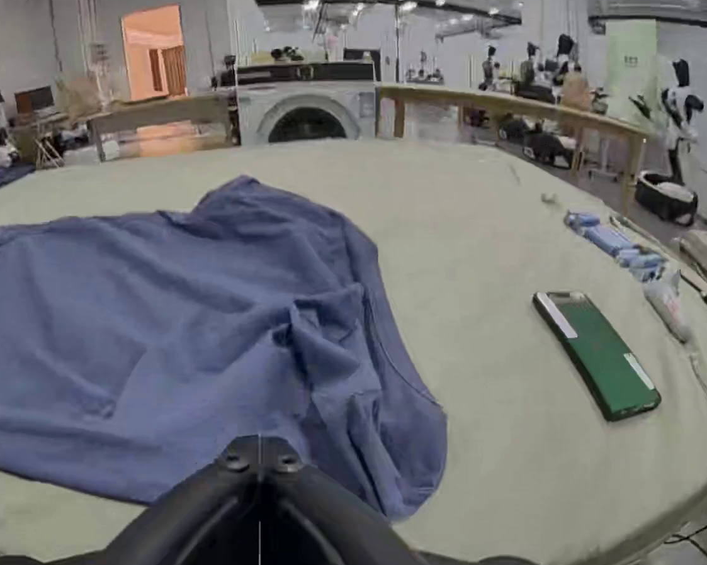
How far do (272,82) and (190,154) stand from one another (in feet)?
1.829

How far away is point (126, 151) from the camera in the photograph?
181.9 centimetres

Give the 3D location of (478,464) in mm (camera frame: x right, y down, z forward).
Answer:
(85, 112, 205)

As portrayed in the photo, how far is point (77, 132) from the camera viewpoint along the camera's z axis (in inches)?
111.11

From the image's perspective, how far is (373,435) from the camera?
205 millimetres

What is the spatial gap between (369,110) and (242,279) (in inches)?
51.53

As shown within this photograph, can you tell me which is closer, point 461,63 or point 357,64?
point 357,64

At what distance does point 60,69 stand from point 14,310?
6.553 metres

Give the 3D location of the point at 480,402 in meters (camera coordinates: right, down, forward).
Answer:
(0.096, 0.085, 0.247)

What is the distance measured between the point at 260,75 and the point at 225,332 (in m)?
1.354

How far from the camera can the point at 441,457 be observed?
0.203m

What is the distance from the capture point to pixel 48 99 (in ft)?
11.676

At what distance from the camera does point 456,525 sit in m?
0.171

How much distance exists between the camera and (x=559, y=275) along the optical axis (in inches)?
16.42

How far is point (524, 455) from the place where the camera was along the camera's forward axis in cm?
21.0

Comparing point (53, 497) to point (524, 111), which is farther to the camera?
point (524, 111)

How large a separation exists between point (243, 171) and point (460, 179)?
18.58 inches

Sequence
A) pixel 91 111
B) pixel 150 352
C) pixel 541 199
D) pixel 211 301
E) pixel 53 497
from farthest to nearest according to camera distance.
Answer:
pixel 91 111
pixel 541 199
pixel 211 301
pixel 150 352
pixel 53 497

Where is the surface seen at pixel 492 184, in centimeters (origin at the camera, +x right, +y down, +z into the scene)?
(30.5, -20.3, 72.5)

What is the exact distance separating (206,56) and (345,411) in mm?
6559

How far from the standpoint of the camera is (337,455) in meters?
0.201

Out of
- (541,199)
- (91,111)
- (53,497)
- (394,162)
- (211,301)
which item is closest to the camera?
(53,497)

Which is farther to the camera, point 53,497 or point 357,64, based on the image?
point 357,64
